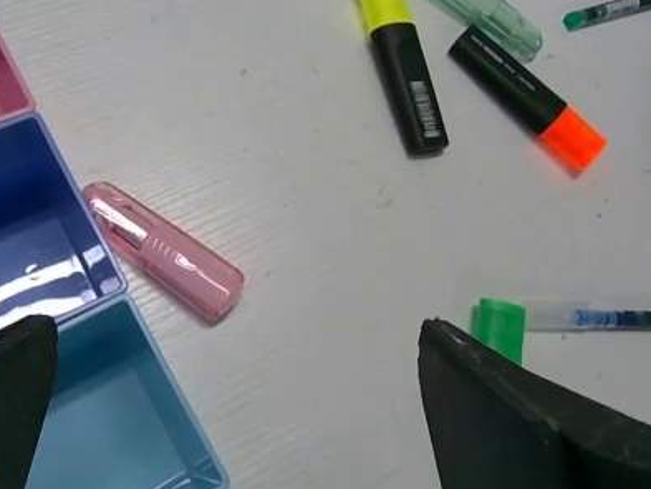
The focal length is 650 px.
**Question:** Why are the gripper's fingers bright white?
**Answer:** They aren't; they're black.

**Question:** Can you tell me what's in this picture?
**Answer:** A dark two-fingered gripper is over a pale tabletop with highlighters, pens, a translucent pink case and some coloured trays on it.

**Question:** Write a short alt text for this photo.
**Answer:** Stationery and colourful trays on a pale table, seen from above a black gripper.

**Question:** Is the orange-capped highlighter at pixel (527, 98) in excess of 50 cm from the lens? True or false?
**Answer:** False.

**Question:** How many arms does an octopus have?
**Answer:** An octopus has eight arms.

**Question:** Determine the distance from the light blue tray at pixel (130, 435) to the orange-capped highlighter at pixel (527, 98). In cm, please.
**Answer:** It comes to 28.4 cm.

